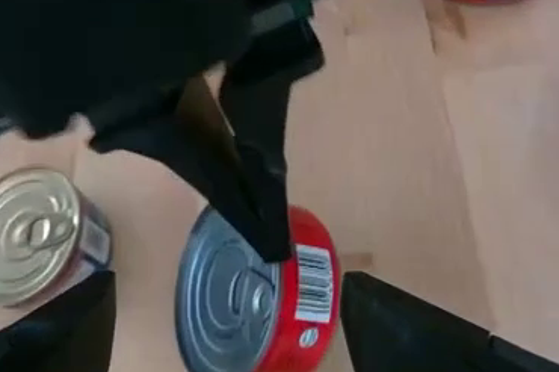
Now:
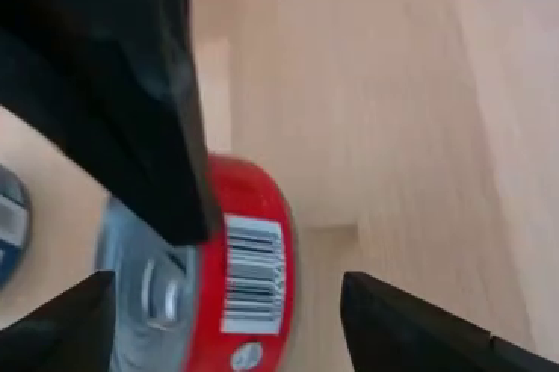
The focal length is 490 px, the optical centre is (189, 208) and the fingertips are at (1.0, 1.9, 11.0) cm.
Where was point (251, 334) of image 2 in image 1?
[312, 322]
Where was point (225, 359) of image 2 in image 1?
[296, 338]
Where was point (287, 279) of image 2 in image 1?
[334, 286]
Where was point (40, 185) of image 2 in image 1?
[116, 215]
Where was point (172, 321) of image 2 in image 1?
[257, 313]
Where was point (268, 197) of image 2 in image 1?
[319, 233]
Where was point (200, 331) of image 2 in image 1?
[280, 319]
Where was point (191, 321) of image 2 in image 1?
[273, 312]
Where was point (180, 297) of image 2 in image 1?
[263, 297]
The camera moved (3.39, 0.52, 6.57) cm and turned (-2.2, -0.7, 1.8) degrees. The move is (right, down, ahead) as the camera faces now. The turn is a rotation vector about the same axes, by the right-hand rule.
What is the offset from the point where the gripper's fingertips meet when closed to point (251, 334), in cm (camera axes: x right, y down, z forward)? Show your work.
Same point in image 1: (312, 322)
Lens distortion: small
With the camera's turn undone = (312, 322) rotated by (2.2, 0.7, -1.8) degrees = (321, 299)
Parallax in x = 321 − 251 = 70 px
Pixels from centre = 321 − 189 = 132 px
Depth = (focal length × move right − pixels from centre × move ahead) ÷ parallax = (490 × 3.39 − 132 × 6.57) ÷ 70 = (1661.1 − 867.24) ÷ 70 = 793.86 ÷ 70 = 11.3 cm
Right of the camera = (x − centre x) × depth ÷ focal length = (251 − 189) × 11.3 ÷ 490 = 1.4 cm
Down from the camera = (y − centre y) × depth ÷ focal length = (334 − 208) × 11.3 ÷ 490 = 2.9 cm
From the fingertips = (right, down, depth) − fingertips = (1.4, 2.9, 11.3) − (1.0, 1.9, 11.0) = (0.4, 1.0, 0.3) cm
Would the fingertips close on that exact spot? maybe
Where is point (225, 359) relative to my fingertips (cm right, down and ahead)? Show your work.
Same point in image 1: (296, 338)
Lens distortion: small
With the camera's turn undone = (296, 338) rotated by (2.2, 0.7, -1.8) degrees = (305, 315)
Parallax in x = 305 − 225 = 80 px
Pixels from centre = 305 − 189 = 116 px
Depth = (focal length × move right − pixels from centre × move ahead) ÷ parallax = (490 × 3.39 − 116 × 6.57) ÷ 80 = (1661.1 − 762.12) ÷ 80 = 898.98 ÷ 80 = 11.2 cm
Right of the camera = (x − centre x) × depth ÷ focal length = (225 − 189) × 11.2 ÷ 490 = 0.8 cm
Down from the camera = (y − centre y) × depth ÷ focal length = (359 − 208) × 11.2 ÷ 490 = 3.5 cm
From the fingertips = (right, down, depth) − fingertips = (0.8, 3.5, 11.2) − (1.0, 1.9, 11.0) = (-0.2, 1.6, 0.2) cm
Would the fingertips close on that exact spot? maybe
